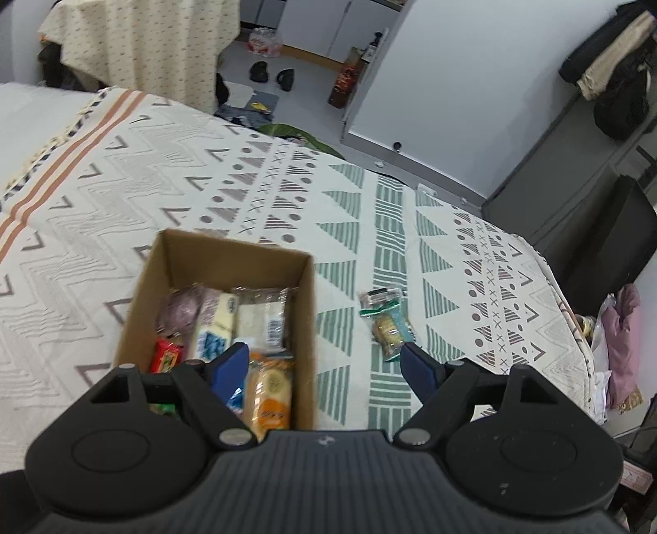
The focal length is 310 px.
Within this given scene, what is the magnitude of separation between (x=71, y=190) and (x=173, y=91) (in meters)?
0.44

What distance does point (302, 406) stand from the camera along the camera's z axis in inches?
9.04

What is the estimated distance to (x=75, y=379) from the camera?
223 mm

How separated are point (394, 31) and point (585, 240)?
115.8 cm

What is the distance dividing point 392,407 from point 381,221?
0.32 metres

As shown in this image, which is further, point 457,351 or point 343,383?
point 457,351

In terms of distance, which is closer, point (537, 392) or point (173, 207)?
point (537, 392)

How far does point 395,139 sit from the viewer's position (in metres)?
1.45

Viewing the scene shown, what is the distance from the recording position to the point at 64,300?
0.26 metres

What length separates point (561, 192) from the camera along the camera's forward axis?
1.05 m

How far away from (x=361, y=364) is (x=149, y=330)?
0.790 feet

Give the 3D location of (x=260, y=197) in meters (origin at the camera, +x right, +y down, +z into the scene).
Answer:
(-0.101, -0.119, 0.463)

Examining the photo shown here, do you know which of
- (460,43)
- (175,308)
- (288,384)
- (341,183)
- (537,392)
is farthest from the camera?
(460,43)

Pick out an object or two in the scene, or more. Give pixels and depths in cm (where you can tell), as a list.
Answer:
- small clear packet (380, 298)
- brown cardboard box (306, 321): 27.2 cm
- red packet (166, 355): 26.4 cm
- green-edged cracker pack (392, 329): 38.0 cm
- orange cracker pack (271, 394): 23.2 cm
- patterned bedspread (123, 214): 35.9 cm

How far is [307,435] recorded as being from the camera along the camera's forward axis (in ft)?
0.20

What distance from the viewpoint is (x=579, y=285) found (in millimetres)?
594

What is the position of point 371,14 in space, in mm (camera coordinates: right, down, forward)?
(361, -2006, 1713)

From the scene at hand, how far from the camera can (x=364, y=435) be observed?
2.37 inches
